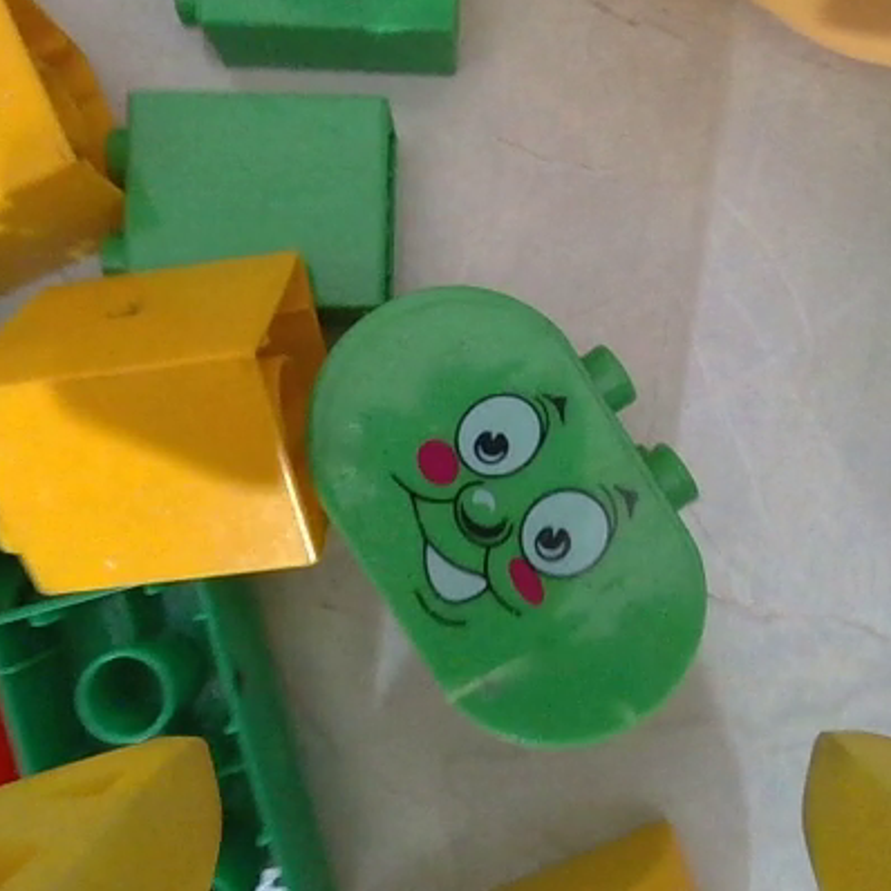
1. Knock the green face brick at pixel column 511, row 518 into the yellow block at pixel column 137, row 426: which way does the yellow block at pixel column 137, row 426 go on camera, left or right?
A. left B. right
A
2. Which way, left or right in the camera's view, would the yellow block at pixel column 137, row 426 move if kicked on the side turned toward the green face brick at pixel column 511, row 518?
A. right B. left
B
